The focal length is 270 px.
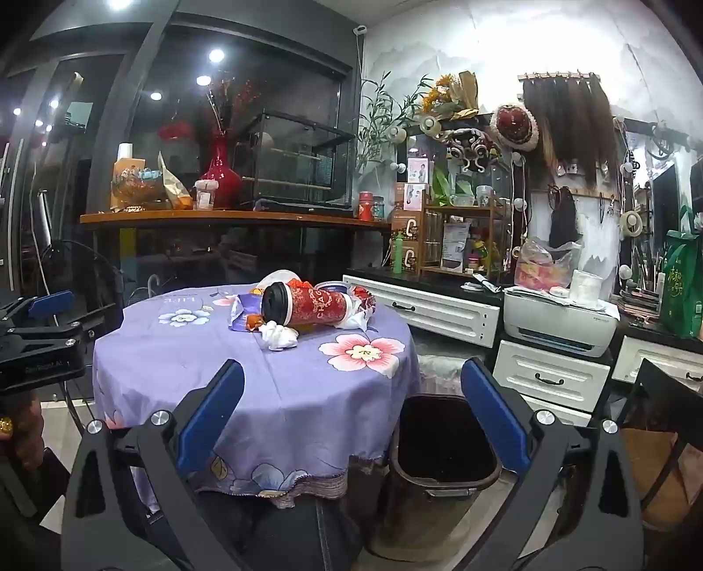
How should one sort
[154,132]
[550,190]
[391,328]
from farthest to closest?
[154,132], [550,190], [391,328]

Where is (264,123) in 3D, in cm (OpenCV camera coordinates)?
(-41.6, -76.6, 107.7)

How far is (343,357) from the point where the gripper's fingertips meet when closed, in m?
0.335

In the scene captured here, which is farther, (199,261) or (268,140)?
(199,261)

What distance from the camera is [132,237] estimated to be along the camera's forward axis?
118.7cm

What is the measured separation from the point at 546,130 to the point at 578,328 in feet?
2.899

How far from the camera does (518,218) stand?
1004mm

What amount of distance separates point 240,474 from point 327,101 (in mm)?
2218

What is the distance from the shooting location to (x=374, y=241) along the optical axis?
176.5 cm

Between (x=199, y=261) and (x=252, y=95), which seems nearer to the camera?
(x=252, y=95)

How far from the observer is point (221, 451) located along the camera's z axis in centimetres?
26.4

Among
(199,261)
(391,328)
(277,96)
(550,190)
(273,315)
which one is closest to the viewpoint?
(273,315)

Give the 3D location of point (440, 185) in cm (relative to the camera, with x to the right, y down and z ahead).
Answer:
(40.3, -45.1, 113.1)

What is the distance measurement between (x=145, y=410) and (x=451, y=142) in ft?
4.625

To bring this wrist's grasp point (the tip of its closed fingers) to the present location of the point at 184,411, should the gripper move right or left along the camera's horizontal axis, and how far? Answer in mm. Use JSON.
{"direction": "left", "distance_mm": 60}

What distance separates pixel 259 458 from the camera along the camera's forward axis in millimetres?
278

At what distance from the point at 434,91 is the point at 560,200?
2.899ft

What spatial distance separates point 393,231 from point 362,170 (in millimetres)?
578

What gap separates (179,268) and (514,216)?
212.8 centimetres

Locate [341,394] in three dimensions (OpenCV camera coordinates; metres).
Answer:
(-0.014, 0.149, 0.345)

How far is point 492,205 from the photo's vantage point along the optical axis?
938mm

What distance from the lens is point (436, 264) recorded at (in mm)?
1279

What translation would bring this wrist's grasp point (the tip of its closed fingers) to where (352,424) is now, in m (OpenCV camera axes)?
(-0.001, 0.164, 0.220)

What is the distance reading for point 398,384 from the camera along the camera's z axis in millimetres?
454

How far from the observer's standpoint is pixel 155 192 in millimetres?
794

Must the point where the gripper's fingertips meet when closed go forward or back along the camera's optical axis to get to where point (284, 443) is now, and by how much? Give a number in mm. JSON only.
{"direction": "forward", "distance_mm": 162}

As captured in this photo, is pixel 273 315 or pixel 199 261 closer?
pixel 273 315
